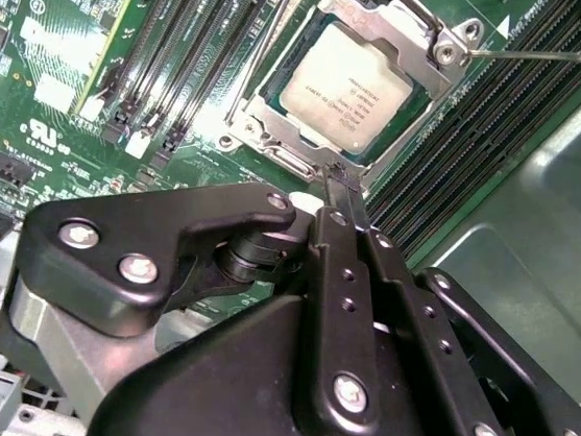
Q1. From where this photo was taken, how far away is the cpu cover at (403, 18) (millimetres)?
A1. approximately 141 millimeters

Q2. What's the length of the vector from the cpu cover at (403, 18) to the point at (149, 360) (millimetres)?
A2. approximately 133 millimeters

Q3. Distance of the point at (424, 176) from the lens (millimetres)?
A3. approximately 189 millimeters

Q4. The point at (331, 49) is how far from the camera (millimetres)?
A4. approximately 153 millimeters

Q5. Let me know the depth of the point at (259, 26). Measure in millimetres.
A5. approximately 154 millimeters

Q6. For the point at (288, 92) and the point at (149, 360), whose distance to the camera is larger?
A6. the point at (288, 92)

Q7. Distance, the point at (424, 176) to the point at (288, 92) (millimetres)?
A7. approximately 74 millimeters

